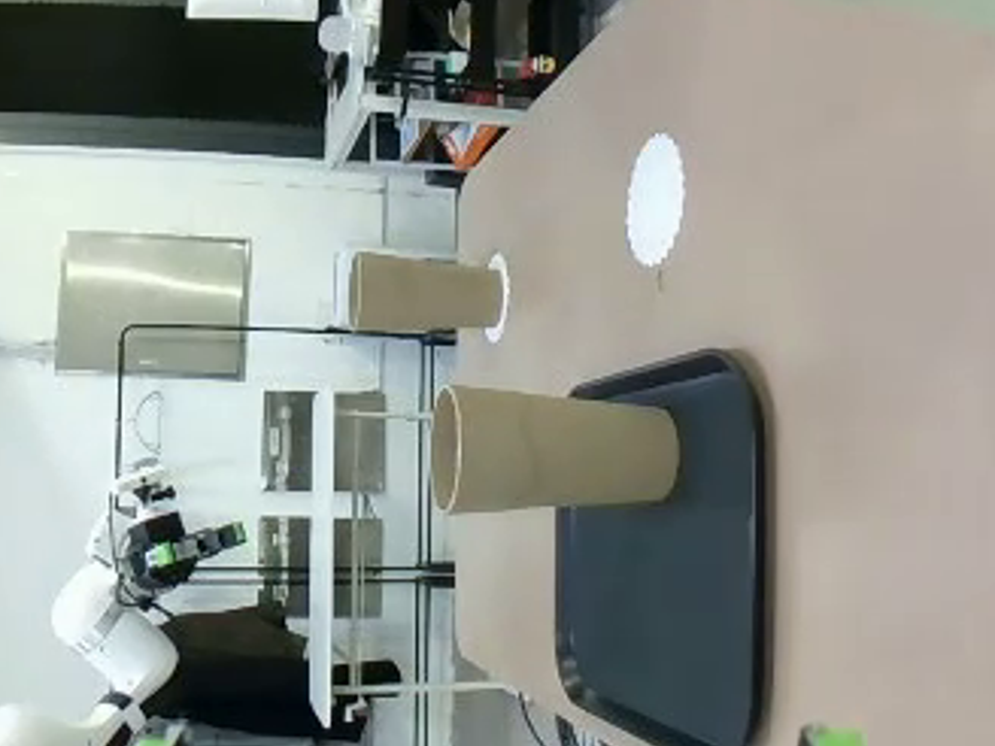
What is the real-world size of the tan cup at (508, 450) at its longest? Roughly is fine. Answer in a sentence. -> I make the tan cup at (508, 450) about 17 centimeters.
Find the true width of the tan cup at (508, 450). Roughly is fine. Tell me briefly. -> Just about 7 centimeters.
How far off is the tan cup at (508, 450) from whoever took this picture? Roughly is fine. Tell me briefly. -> 69 centimeters, roughly.
